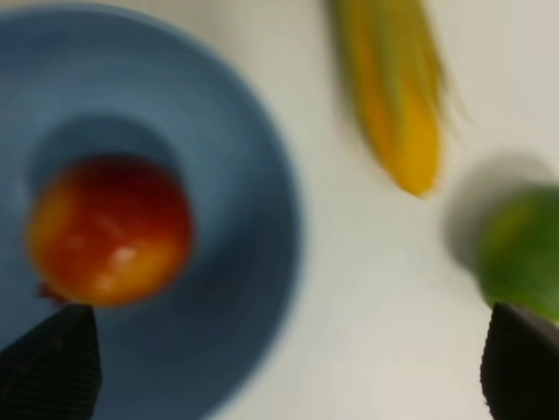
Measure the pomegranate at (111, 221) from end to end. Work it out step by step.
Physical span ≈ 6.8 cm
Edges: (111, 159), (111, 305)
Apparent span = 305 − 159 = 146 px
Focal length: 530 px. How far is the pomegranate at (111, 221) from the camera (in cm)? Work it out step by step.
Distance from the camera = focal length × physical span ÷ apparent span = 530 × 6.8 ÷ 146 = 24.7 cm
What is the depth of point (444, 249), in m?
0.33
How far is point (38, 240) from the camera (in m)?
0.24
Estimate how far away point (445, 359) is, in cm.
33.6
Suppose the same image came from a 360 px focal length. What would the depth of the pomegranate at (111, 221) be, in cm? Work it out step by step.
Distance from the camera = focal length × physical span ÷ apparent span = 360 × 6.8 ÷ 146 = 16.8 cm
